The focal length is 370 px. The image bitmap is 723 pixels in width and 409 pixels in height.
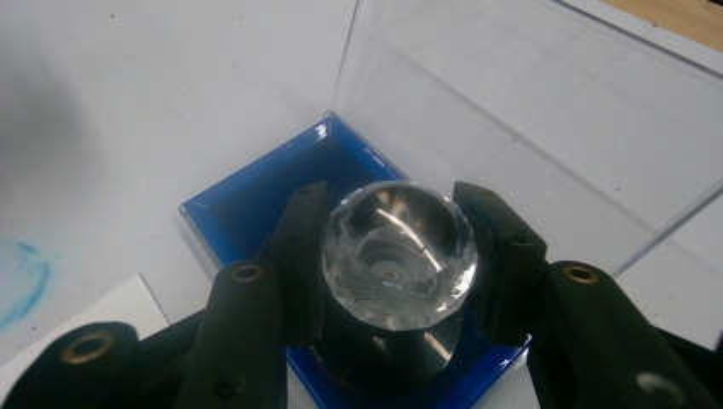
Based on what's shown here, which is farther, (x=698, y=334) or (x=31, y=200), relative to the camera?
(x=31, y=200)

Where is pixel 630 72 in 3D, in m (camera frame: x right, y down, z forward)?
(0.165, -0.081, 0.225)

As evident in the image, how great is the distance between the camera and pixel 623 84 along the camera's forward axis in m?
0.219

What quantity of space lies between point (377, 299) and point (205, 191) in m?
0.118

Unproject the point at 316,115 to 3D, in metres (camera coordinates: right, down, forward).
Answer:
(-0.025, -0.051, 0.211)

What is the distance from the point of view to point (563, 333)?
0.198ft

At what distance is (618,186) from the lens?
180 mm

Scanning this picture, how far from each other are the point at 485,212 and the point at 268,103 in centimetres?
16.8

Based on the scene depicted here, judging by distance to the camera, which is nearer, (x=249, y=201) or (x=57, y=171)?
(x=249, y=201)

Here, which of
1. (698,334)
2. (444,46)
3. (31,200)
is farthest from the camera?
(444,46)

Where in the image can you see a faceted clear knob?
(396,256)

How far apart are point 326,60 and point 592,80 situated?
6.43 inches

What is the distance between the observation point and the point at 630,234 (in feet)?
0.544

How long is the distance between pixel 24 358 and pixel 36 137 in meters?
0.128

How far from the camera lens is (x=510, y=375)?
13.6 centimetres

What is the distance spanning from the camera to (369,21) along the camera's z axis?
26.0 centimetres

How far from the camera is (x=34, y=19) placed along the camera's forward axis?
0.270m

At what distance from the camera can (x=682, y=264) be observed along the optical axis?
6.19 inches
